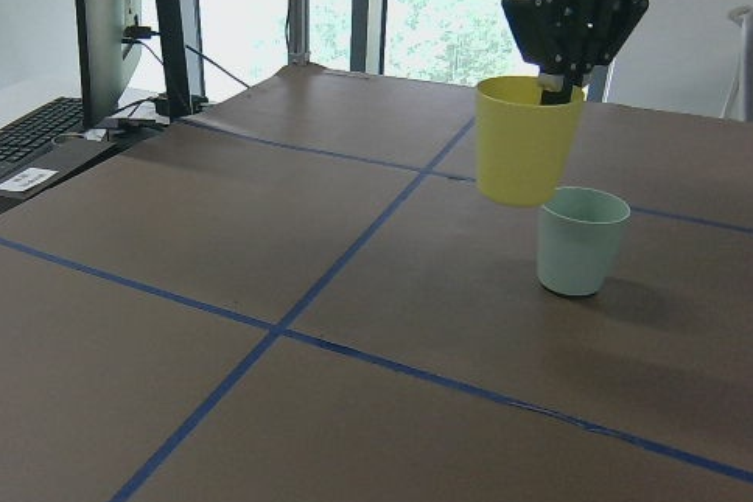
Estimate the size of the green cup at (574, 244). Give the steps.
Real span ≈ 10.3 cm
Edges: (558, 293), (592, 190)
Apparent span = √((592 - 558)² + (293 - 190)²) = 108 px
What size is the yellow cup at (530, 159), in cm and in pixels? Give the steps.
Real span ≈ 9.6 cm
Edges: (530, 76), (530, 205)
Apparent span = 205 - 76 = 129 px
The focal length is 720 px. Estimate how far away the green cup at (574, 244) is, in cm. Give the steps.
Depth = focal length × real span / apparent span = 720 × 10.3 / 108 = 68.7 cm
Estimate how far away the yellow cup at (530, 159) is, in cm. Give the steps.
Depth = focal length × real span / apparent span = 720 × 9.6 / 129 = 53.6 cm
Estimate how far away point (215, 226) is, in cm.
81.3
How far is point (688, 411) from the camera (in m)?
0.536
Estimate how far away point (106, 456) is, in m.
0.508
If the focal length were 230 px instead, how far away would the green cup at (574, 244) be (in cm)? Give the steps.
Depth = focal length × real span / apparent span = 230 × 10.3 / 108 = 21.9 cm
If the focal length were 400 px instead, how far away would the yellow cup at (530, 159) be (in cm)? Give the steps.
Depth = focal length × real span / apparent span = 400 × 9.6 / 129 = 29.8 cm
